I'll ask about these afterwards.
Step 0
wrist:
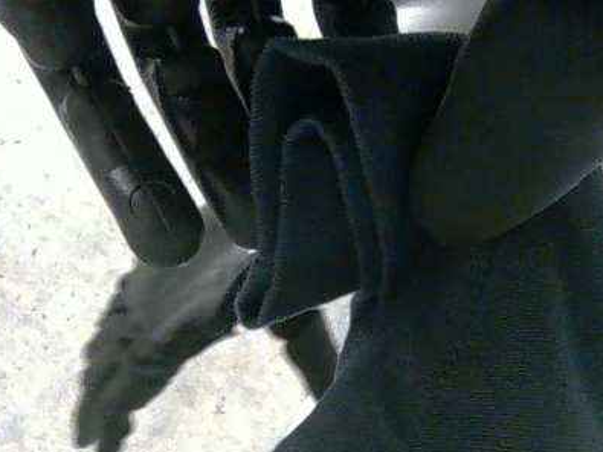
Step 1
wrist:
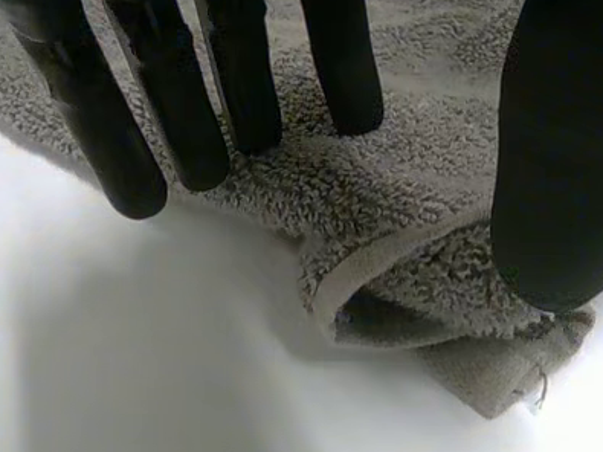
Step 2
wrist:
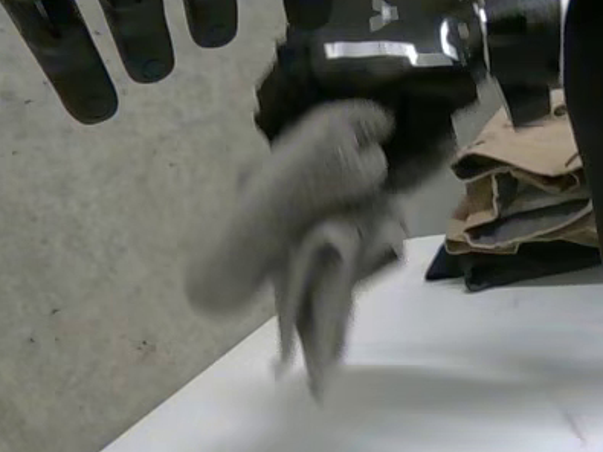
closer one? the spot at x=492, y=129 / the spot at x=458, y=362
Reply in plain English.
The spot at x=458, y=362 is the nearer one.
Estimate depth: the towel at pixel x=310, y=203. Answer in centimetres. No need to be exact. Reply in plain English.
I'd say 32cm.
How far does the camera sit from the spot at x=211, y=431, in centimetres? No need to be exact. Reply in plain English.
I'd estimate 62cm.
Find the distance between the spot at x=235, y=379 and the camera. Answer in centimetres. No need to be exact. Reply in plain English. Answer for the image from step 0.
91cm from the camera.
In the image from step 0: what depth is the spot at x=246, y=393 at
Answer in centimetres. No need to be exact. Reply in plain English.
I'd say 90cm.
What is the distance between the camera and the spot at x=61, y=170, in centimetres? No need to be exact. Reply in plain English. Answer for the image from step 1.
The camera is 22cm from the spot at x=61, y=170.
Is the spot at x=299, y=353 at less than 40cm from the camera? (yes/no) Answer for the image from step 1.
yes
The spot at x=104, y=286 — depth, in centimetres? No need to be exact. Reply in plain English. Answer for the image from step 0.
Roughly 86cm.
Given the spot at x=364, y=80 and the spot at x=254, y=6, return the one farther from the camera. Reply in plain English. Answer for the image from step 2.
The spot at x=254, y=6 sits farther back.
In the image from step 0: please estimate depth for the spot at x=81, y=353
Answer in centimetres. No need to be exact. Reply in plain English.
Approximately 79cm.
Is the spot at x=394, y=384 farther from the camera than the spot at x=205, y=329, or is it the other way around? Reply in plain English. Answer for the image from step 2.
The spot at x=205, y=329 is further away.
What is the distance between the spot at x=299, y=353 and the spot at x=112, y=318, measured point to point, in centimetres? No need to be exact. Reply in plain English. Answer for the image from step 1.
About 6cm, straight-line.
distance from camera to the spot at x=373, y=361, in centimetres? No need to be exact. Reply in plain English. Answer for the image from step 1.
Roughly 16cm.
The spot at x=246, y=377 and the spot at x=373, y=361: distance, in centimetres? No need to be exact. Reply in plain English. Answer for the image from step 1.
approx 3cm
